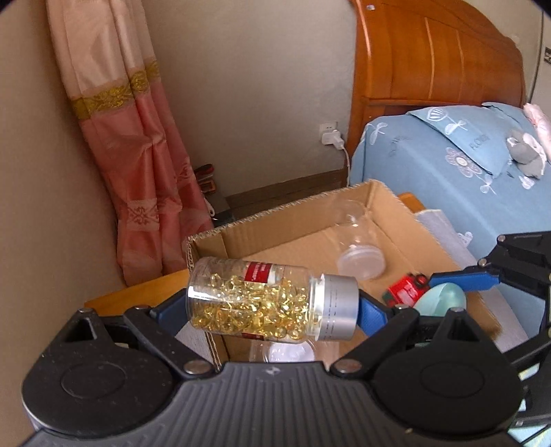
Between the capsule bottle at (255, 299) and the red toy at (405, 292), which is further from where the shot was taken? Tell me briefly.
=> Looks like the red toy.
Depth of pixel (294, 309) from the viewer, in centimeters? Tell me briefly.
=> Roughly 12.2 centimeters.
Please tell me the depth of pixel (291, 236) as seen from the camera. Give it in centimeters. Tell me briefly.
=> Approximately 32.3 centimeters.
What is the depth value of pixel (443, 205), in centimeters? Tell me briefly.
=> The camera is 61.4 centimeters from pixel (443, 205).
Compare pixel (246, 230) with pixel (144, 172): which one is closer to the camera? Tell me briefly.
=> The closer one is pixel (246, 230).
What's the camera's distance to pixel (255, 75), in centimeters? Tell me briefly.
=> Pixel (255, 75) sits about 79.1 centimeters away.
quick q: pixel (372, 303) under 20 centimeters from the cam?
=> Yep
